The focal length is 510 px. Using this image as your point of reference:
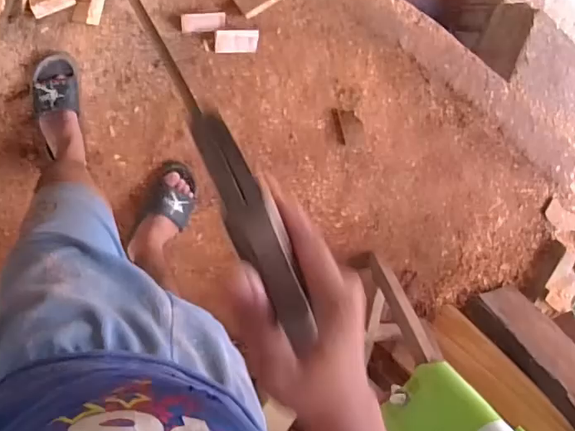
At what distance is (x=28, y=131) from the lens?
1093 mm

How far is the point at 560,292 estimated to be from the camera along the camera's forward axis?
1.644 metres

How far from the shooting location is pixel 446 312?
1.598 meters

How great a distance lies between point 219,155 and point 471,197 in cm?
139.1

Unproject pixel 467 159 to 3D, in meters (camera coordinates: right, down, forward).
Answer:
(0.560, -0.172, 1.490)

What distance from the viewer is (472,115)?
4.601 feet

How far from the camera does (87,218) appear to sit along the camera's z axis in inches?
23.68

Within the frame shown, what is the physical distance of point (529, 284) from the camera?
1.644 meters

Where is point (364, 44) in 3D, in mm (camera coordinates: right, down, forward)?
(217, -436, 1258)

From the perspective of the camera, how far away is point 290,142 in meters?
1.298

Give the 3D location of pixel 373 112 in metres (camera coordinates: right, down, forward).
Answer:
(0.243, -0.274, 1.356)

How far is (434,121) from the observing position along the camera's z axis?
1408 mm

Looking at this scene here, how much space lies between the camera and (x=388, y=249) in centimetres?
149.8

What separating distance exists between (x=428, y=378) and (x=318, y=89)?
74.3 cm
